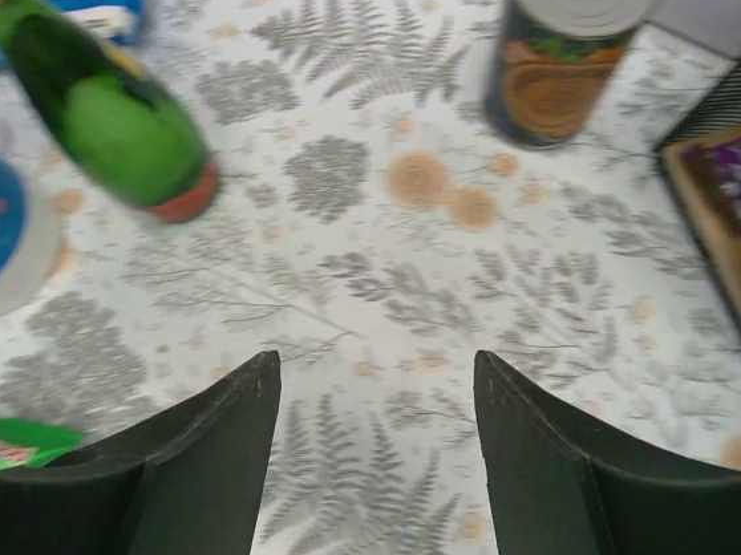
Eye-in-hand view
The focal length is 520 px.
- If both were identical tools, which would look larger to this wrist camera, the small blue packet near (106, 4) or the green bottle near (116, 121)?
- The green bottle.
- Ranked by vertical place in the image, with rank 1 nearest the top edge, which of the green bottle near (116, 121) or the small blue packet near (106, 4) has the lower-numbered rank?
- The small blue packet.
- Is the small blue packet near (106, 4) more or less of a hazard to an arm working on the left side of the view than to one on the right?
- More.
